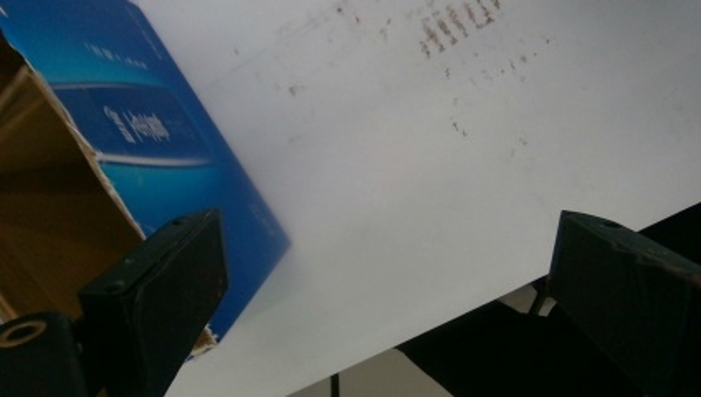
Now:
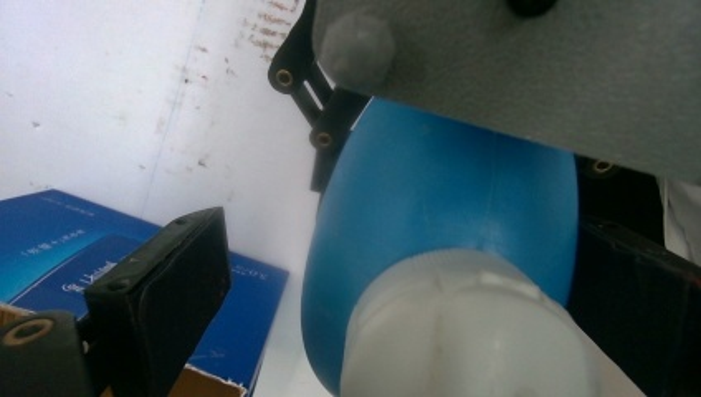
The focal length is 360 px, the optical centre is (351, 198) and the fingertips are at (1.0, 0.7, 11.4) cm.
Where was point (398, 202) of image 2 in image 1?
out of view
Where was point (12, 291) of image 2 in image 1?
[59, 77]
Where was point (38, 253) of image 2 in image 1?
[99, 57]
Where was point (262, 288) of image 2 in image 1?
[265, 244]
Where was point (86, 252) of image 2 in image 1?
[140, 90]
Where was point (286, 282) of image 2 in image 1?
[286, 251]
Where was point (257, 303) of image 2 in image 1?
[259, 252]
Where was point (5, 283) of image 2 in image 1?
[53, 61]
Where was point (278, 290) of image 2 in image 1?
[278, 254]
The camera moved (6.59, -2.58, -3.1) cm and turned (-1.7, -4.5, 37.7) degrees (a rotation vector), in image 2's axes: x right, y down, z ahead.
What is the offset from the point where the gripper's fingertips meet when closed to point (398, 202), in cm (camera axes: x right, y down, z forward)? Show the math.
Match in image 1: out of view, so can't triangulate
Depth by eye ≈ 6.5 cm
Right of the camera = (x - centre x) × depth / focal length = (398 - 351) × 6.5 / 360 = 0.8 cm
Down from the camera = (y - centre y) × depth / focal length = (202 - 198) × 6.5 / 360 = 0.1 cm
From the fingertips = (right, down, depth) - fingertips = (0.8, 0.1, 6.5) - (1.0, 0.7, 11.4) = (-0.2, -0.6, -4.9) cm
Would closing now pinch that exact spot? no
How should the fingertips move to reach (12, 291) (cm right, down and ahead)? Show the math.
Match in image 1: (59, 77)
Lens distortion: small
Corrected for the turn = (59, 77) rotated by (1.7, 4.5, -37.7) degrees = (86, 258)
Parallax in x = 86 - 12 = 74 px
Pixels from centre = 86 - 351 = -265 px
Depth = (focal length × move right - pixels from centre × move ahead) / parallax = (360 × 6.59 - (-265) × (-3.1)) / 74 = (2372.4 - 821.5) / 74 = 1550.9 / 74 = 21.0 cm
Right of the camera ≈ -19.9 cm
Down from the camera ≈ 5.5 cm
From the fingertips = (right, down, depth) - fingertips = (-19.9, 5.5, 21.0) - (1.0, 0.7, 11.4) = (-20.9, 4.8, 9.6) cm
Would closing now pinch that exact spot? no
